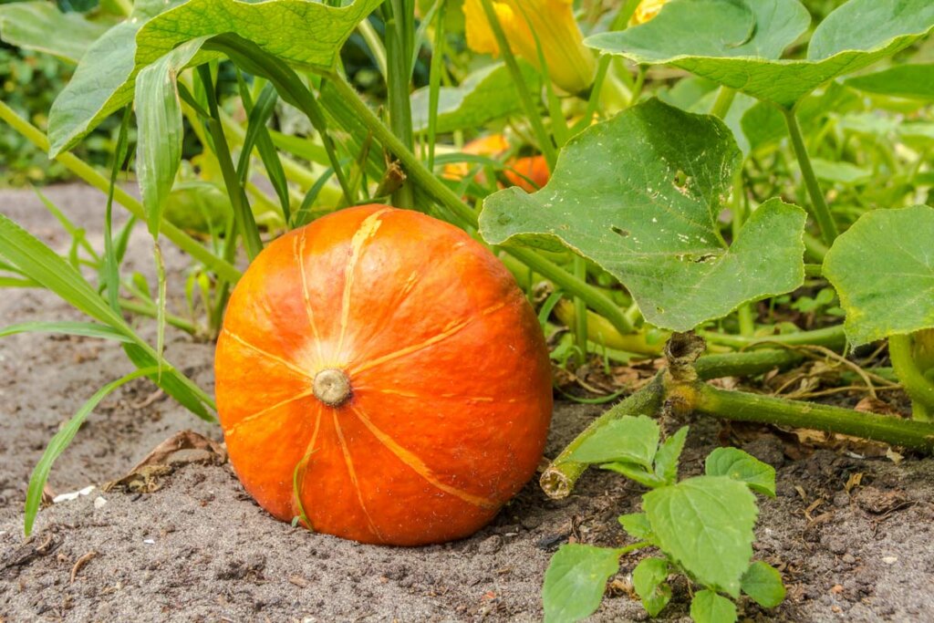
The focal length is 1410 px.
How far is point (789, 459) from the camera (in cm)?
87.9
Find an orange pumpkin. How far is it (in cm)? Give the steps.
Pixel: (383, 379)
Edges: (265, 250), (498, 508)
Span in the image = √((498 − 265)² + (508 − 250)²) = 348 px
Real span ≈ 20.1 cm
Distance = focal length × real span ÷ span in the image = 1410 × 20.1 ÷ 348 = 81.4 cm
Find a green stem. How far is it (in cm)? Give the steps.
Pixel: (469, 212)
Edges: (328, 76), (631, 331)
Span in the image = √((631 − 328)² + (331 − 76)²) = 396 px
Real span ≈ 24.6 cm
Distance = focal length × real span ÷ span in the image = 1410 × 24.6 ÷ 396 = 87.6 cm
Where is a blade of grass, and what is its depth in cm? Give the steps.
Pixel: (64, 442)
Edges: (23, 527), (142, 368)
Span in the image = √((142 − 23)² + (527 − 368)²) = 199 px
Real span ≈ 11.6 cm
Distance = focal length × real span ÷ span in the image = 1410 × 11.6 ÷ 199 = 82.2 cm
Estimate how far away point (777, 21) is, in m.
0.879
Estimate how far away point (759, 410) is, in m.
0.833
